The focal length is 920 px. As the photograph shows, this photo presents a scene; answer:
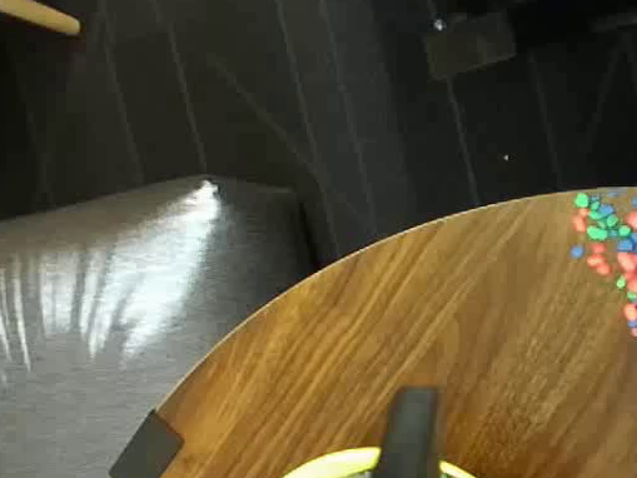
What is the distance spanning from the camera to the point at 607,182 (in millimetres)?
1427

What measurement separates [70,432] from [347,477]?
0.984 meters

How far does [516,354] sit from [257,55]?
1.292 metres

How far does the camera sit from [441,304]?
1.601ft

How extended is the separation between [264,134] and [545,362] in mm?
1267

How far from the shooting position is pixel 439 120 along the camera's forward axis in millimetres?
1548

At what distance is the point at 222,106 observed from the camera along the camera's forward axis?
67.96 inches

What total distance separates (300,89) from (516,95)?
15.09 inches

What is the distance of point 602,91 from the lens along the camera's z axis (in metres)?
1.428

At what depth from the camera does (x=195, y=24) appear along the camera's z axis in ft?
5.709

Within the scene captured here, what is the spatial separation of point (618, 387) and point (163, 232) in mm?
950

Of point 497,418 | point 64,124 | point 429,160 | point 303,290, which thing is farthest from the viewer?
point 64,124

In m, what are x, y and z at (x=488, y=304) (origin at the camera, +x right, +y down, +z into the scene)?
(0.089, 0.034, 0.477)

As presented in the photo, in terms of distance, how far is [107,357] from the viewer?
134.8cm

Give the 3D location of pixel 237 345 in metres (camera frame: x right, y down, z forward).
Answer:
(-0.045, 0.061, 0.539)

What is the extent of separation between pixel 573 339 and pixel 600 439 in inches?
2.15

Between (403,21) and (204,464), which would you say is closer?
(204,464)

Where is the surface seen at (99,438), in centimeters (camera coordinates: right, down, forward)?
(-29.9, 28.2, 135.6)

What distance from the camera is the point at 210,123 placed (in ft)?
5.702

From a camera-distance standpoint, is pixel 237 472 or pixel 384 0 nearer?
pixel 237 472

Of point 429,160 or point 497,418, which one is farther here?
point 429,160

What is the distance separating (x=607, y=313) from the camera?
451mm

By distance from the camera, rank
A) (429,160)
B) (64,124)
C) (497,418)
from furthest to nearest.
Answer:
(64,124), (429,160), (497,418)
